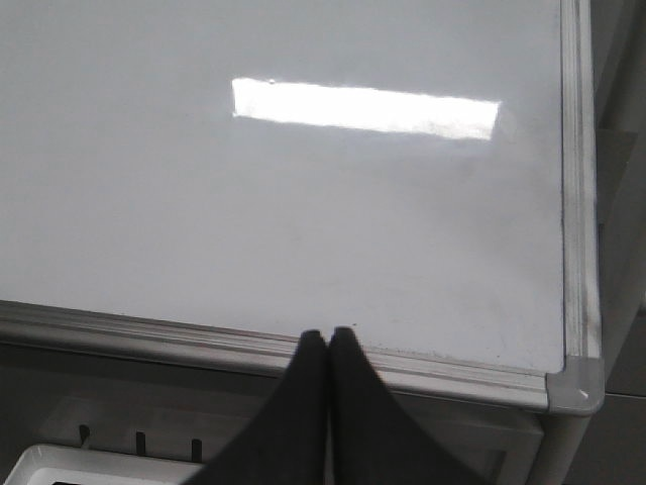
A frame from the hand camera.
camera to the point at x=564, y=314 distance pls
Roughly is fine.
28 cm

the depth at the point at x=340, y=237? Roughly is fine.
29 cm

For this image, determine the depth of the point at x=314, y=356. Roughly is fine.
10 cm

